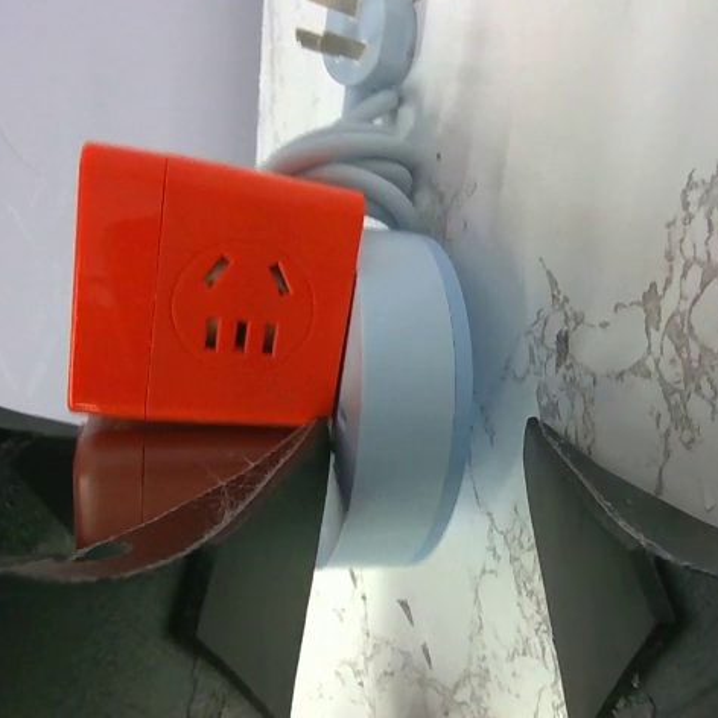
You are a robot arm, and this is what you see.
### Which way must you shift to be aligned with the plug seen at <367, 44>: left or right? Answer in a sentence.
For alignment with the plug seen at <367, 44>, the direction of travel is left.

### Along the direction of approach, how far does the orange-red cube socket seen at <215, 270> lie ahead of the tips? Round it. Answer in a sentence.
Depth-wise, along the approach, the orange-red cube socket seen at <215, 270> lies in front of the fingers by 0.02 m.

### how far is the orange-red cube socket seen at <215, 270> off the gripper centerline, left or right? Round it. Answer in a sentence.
Lining my fingers up with the orange-red cube socket seen at <215, 270> takes a sideways move of 0.05 m to the left.

### Along the line the hand is pointing, how far ahead of the fingertips does the plug seen at <367, 44> lie? Round it. Answer in a sentence.
Moving straight along its axis, the tool tip reaches the level of the plug seen at <367, 44> after 0.15 m.

